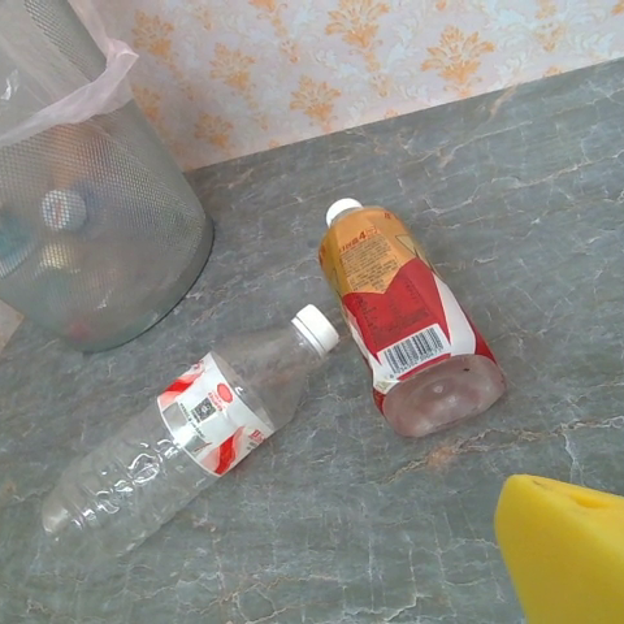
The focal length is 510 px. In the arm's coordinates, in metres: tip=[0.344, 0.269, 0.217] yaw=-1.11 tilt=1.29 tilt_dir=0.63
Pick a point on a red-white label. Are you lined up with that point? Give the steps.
Red-white label: pixel (213, 425)
Going straight down, the gripper lands: below the picture
Offset right in the picture ~ -0.105 m
Offset up in the picture ~ 0.127 m
Picture right, in the arm's axes = (cos(yaw), sin(yaw)) = (cos(-1.11), sin(-1.11)) = (0.445, -0.896)
Picture up, in the arm's axes = (-sin(yaw), cos(yaw)) = (0.896, 0.445)
Move = offset right * picture right + offset up * picture up = -0.105 * (0.445, -0.896) + 0.127 * (0.896, 0.445) = (0.067, 0.151) m
Goal = tip + move = (0.344, 0.269) + (0.067, 0.151) = (0.411, 0.420) m
Length of the move = sqrt(0.067**2 + 0.151**2) = 0.165 m
Lined up (within 0.02 m)? 0.165 >= 0.02, so no
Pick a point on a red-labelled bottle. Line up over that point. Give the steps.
Red-labelled bottle: pixel (436, 371)
Going straight down, the gripper lands: below the picture
Offset right in the picture ~ 0.027 m
Offset up in the picture ~ 0.112 m
Picture right, in the arm's axes = (cos(yaw), sin(yaw)) = (cos(-1.11), sin(-1.11)) = (0.445, -0.896)
Picture up, in the arm's axes = (-sin(yaw), cos(yaw)) = (0.896, 0.445)
Move = offset right * picture right + offset up * picture up = 0.027 * (0.445, -0.896) + 0.112 * (0.896, 0.445) = (0.112, 0.026) m
Goal = tip + move = (0.344, 0.269) + (0.112, 0.026) = (0.456, 0.295) m
Length of the move = sqrt(0.112**2 + 0.026**2) = 0.115 m
Already lined up (within 0.02 m)? 0.115 >= 0.02, so no
